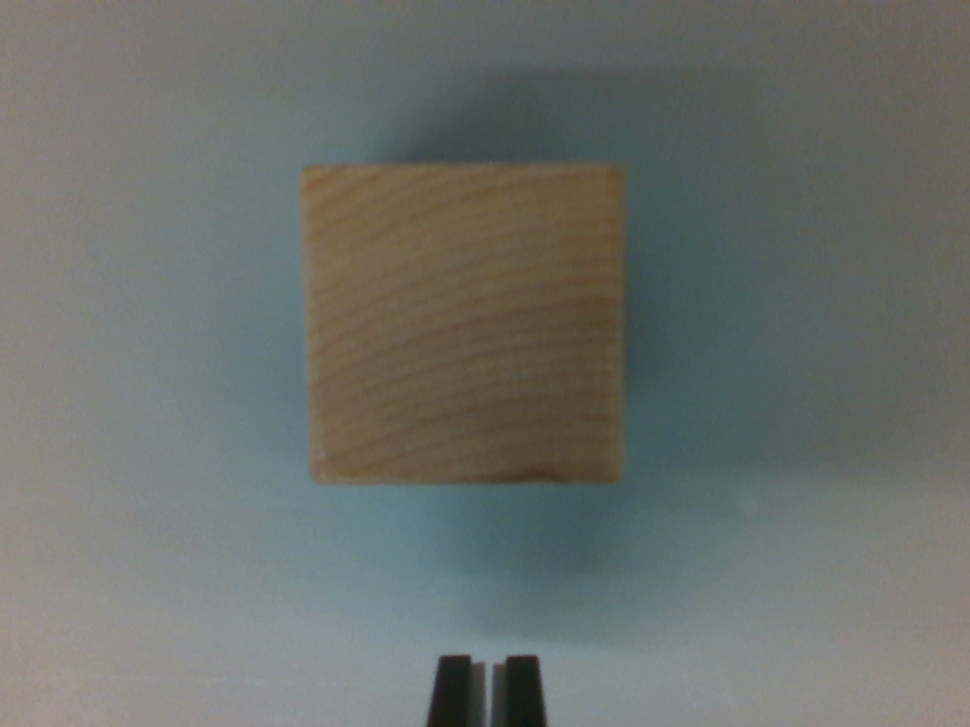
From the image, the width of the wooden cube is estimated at 4.3 cm.
